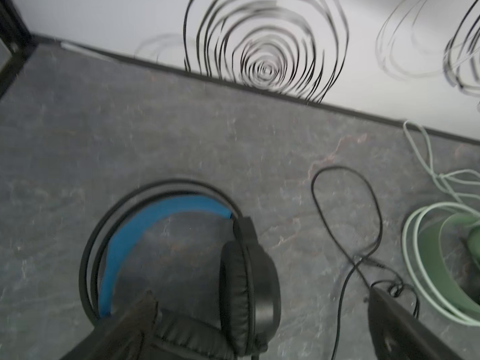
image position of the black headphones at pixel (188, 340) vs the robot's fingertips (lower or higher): lower
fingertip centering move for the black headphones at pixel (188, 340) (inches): 2 to the left / 5 down
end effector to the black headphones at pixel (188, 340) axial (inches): 2
